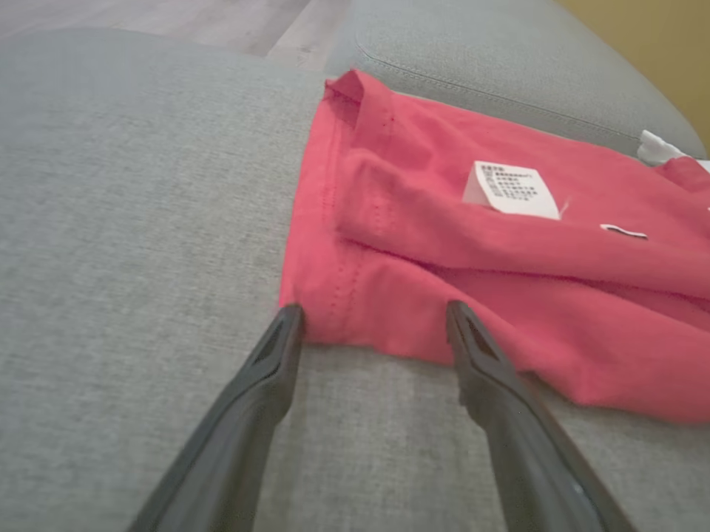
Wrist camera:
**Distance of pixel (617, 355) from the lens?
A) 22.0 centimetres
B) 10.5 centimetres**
B

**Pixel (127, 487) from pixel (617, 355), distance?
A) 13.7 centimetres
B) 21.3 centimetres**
A

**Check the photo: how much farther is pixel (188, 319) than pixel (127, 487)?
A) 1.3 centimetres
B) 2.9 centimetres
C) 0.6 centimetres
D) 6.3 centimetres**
B

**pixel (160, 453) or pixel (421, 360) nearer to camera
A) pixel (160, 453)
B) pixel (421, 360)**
A

